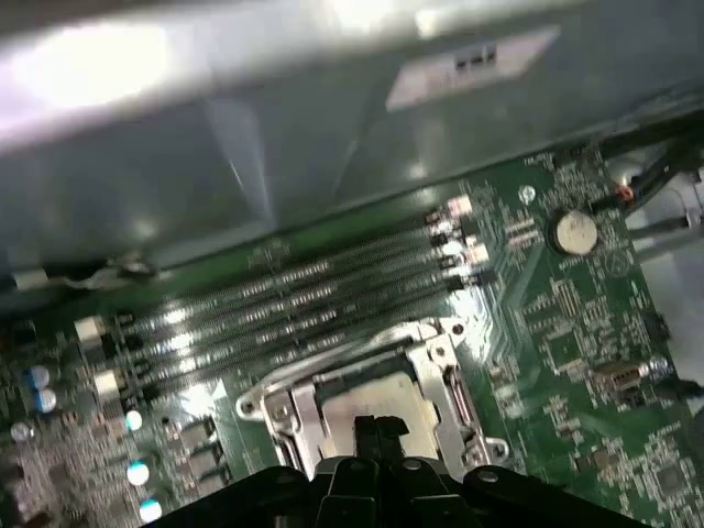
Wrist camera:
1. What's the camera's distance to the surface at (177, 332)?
17.3 centimetres
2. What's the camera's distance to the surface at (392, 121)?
9.5 centimetres
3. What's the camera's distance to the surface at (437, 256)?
18.8 centimetres
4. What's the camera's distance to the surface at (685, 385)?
19.1 centimetres
